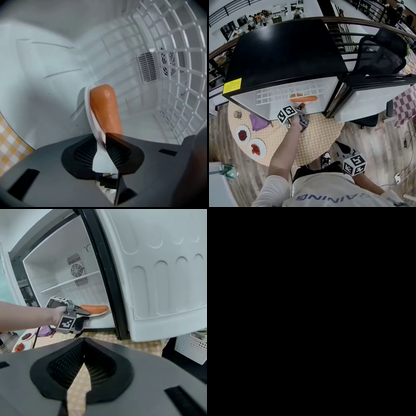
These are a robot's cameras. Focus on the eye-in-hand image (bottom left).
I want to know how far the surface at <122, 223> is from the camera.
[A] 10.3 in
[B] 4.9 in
[B] 4.9 in
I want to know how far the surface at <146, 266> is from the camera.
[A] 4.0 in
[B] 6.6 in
[B] 6.6 in
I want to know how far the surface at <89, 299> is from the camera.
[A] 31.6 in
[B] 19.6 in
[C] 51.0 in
[B] 19.6 in
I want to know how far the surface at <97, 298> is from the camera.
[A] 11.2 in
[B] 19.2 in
[B] 19.2 in
